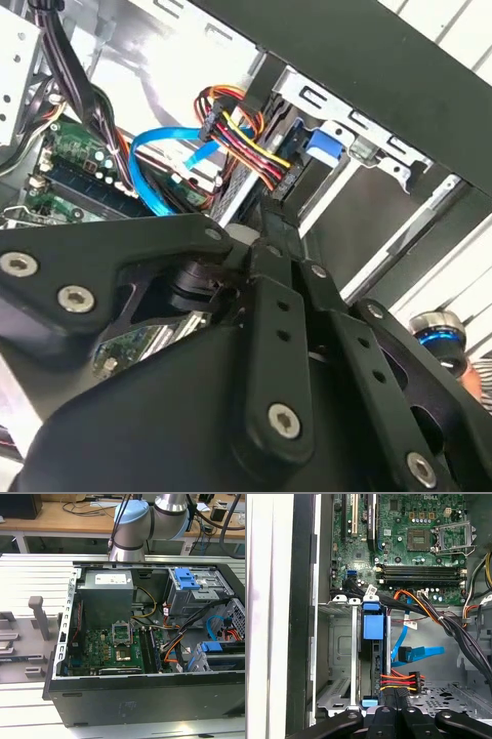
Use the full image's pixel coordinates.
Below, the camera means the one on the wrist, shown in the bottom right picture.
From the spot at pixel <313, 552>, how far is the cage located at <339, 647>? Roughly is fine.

around 8 inches

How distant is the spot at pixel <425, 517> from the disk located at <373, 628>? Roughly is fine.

around 11 inches

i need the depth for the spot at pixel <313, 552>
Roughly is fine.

around 8 inches

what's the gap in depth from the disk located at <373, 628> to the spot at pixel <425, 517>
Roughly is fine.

around 6 inches

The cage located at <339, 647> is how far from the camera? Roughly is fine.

around 15 inches

